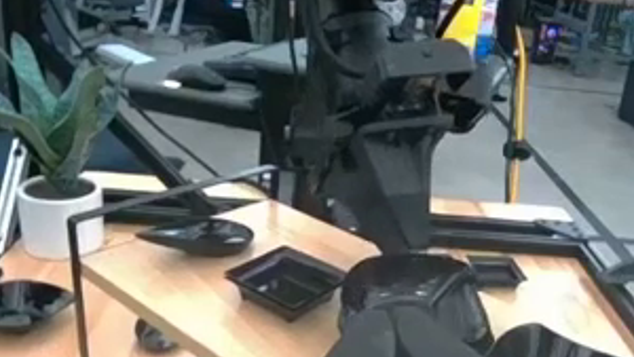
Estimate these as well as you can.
**Question:** Can you tell how far the point at (x=64, y=81) is from the camera?
**Answer:** Measured from the camera, the point at (x=64, y=81) is 33.5 inches away.

**Question:** What depth does the camera see the point at (x=487, y=161) at?
**Answer:** The point at (x=487, y=161) appears at a camera distance of 142.3 inches.

**Question:** Camera distance of the point at (x=83, y=60)?
**Answer:** The camera's distance to the point at (x=83, y=60) comes out to 33.5 inches.

**Question:** Can you tell how far the point at (x=597, y=341) is from the camera?
**Answer:** The depth at the point at (x=597, y=341) is 28.0 inches.

**Question:** Is the distance from the camera to the point at (x=613, y=284) greater than the distance to the point at (x=603, y=132)? Yes or no?
**Answer:** no

**Question:** What's the depth of the point at (x=597, y=252) in this frame?
**Answer:** The image puts the point at (x=597, y=252) at a depth of 35.6 inches.

